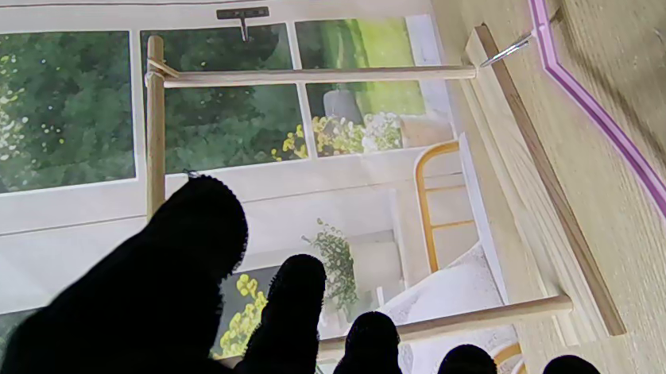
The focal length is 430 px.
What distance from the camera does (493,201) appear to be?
42.7cm

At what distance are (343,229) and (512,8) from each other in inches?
13.36

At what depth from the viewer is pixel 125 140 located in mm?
565

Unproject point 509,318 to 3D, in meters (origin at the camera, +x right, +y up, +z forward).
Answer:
(0.152, -0.114, 0.384)

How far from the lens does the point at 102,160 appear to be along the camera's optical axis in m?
0.553

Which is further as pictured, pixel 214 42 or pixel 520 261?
pixel 214 42

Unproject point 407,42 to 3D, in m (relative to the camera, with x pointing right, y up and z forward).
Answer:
(0.117, 0.228, 0.684)

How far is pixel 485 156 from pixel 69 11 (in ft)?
1.903

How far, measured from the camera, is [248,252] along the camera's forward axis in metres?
0.569

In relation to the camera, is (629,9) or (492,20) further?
(492,20)

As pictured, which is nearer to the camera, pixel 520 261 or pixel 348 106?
pixel 520 261

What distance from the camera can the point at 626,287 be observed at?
303mm

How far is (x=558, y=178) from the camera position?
13.88 inches

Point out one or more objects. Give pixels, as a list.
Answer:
- hanger [623,144]
- rack [309,75]

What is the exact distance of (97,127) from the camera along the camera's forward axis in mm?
560

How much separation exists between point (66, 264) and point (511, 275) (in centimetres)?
50.4

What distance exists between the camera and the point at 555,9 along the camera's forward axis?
32.5 cm

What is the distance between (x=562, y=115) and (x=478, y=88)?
4.53 inches
